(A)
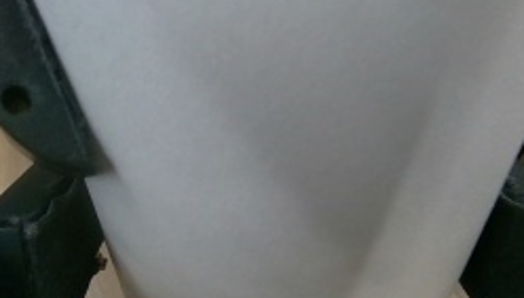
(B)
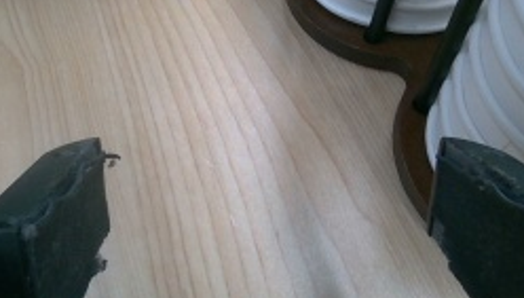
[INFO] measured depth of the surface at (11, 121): 7.8 inches
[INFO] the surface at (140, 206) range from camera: 7.1 inches
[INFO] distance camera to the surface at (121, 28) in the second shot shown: 8.7 inches
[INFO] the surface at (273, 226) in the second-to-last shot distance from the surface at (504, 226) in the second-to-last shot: 1.7 inches
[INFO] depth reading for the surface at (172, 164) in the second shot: 7.4 inches
